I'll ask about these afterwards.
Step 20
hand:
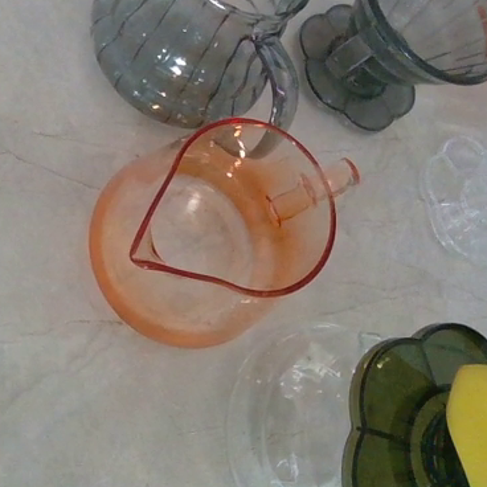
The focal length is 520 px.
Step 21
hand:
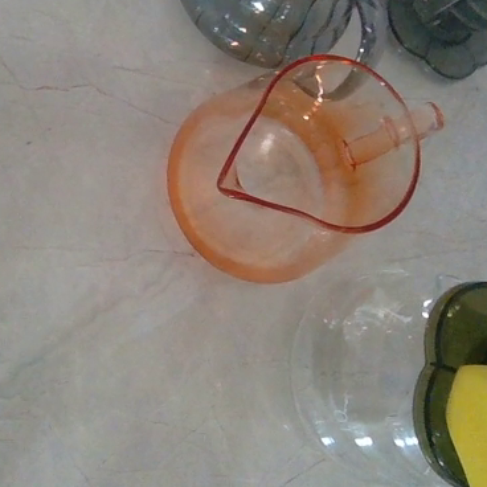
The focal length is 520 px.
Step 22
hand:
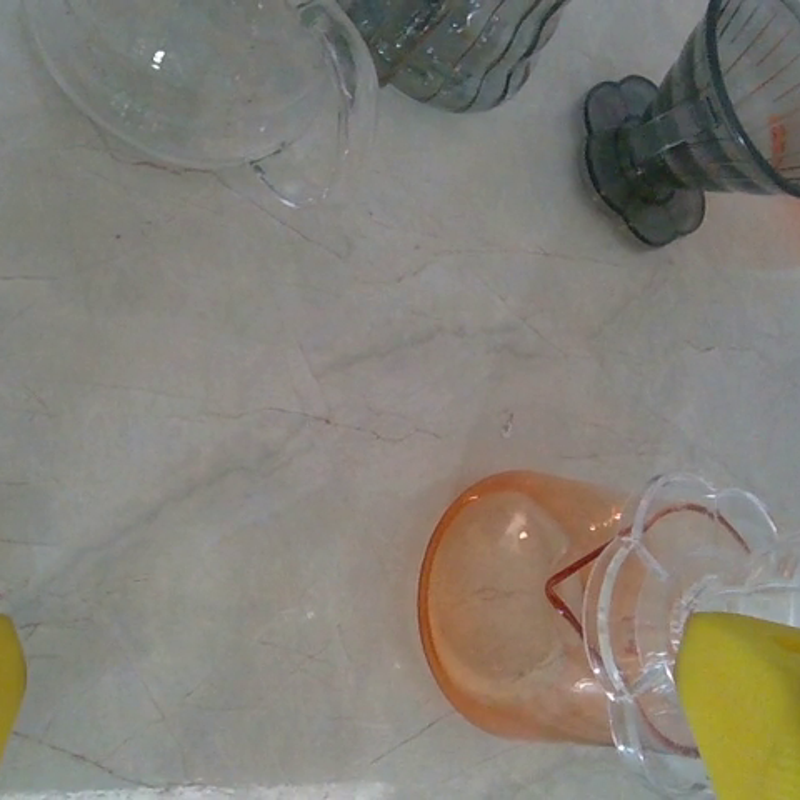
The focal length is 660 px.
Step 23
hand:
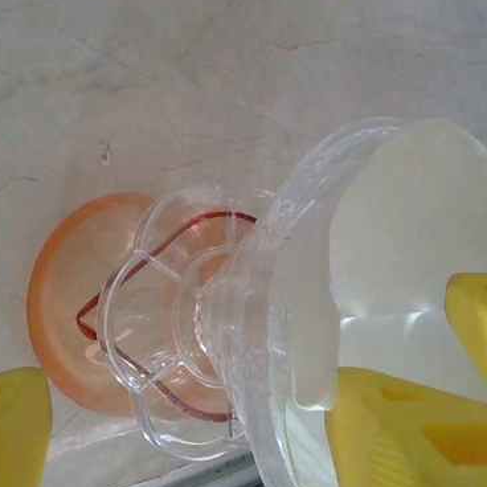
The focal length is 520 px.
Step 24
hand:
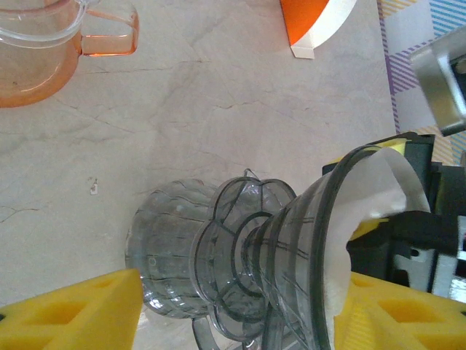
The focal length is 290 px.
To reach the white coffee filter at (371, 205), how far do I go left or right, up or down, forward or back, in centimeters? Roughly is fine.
right 5, then up 2, then forward 2
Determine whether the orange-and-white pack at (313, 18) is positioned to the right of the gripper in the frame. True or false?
True.
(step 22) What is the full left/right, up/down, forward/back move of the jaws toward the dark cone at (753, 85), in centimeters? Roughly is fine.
right 21, then up 7, then forward 30
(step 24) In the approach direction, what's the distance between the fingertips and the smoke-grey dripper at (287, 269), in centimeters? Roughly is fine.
1
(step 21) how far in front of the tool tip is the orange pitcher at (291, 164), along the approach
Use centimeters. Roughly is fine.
21
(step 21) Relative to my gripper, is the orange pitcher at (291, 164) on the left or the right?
right
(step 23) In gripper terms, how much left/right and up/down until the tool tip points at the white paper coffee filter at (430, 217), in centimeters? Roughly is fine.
right 7, then up 1
